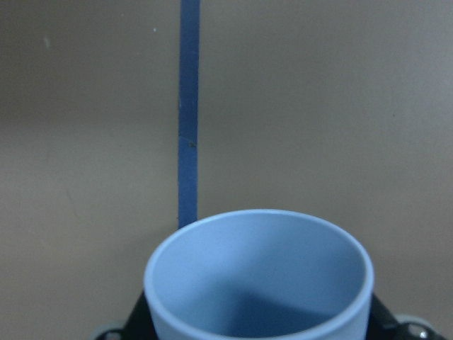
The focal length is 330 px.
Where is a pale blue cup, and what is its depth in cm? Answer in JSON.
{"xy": [244, 274], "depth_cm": 16.1}
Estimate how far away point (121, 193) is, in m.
0.177
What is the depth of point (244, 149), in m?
0.177
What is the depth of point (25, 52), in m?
0.174
